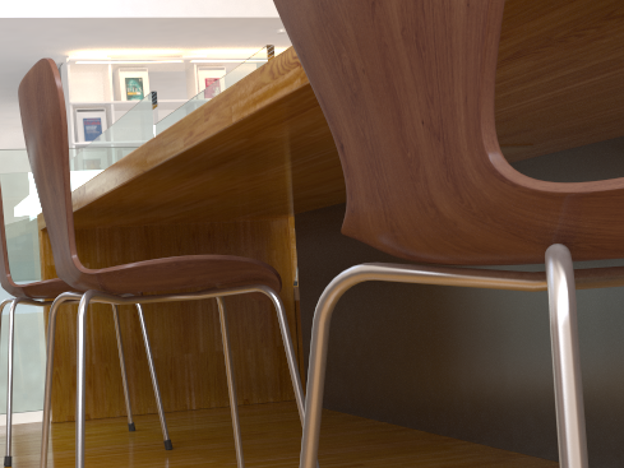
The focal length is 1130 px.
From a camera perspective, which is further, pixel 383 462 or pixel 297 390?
pixel 383 462

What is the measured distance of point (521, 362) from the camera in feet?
7.21

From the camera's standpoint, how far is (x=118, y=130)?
5.85m

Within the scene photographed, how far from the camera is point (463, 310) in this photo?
2400 millimetres

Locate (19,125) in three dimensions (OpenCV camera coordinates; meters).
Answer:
(-3.28, -1.23, 12.53)

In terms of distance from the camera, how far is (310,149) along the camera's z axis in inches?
68.5

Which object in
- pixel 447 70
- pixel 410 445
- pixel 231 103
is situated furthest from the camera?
pixel 410 445

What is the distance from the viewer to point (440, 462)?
2.16 meters

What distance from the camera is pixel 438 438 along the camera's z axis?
8.14ft

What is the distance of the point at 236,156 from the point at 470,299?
31.7 inches

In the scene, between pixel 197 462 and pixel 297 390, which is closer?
pixel 297 390

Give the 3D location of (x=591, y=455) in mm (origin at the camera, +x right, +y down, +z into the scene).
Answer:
(480, 384, 2000)

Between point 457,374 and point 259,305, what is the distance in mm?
1086

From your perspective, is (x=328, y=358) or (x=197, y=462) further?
(x=328, y=358)

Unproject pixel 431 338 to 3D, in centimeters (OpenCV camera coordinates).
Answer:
(26, 23, 254)

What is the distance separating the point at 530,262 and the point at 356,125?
14 cm

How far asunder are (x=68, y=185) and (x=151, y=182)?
495 mm

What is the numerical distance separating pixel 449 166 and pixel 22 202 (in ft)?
9.10

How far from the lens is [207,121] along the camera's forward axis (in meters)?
1.52

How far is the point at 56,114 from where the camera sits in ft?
5.03

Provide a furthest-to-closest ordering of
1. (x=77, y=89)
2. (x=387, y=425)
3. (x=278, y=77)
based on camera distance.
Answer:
(x=77, y=89) → (x=387, y=425) → (x=278, y=77)

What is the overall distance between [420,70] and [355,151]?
4.4 inches

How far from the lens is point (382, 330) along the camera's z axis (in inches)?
110
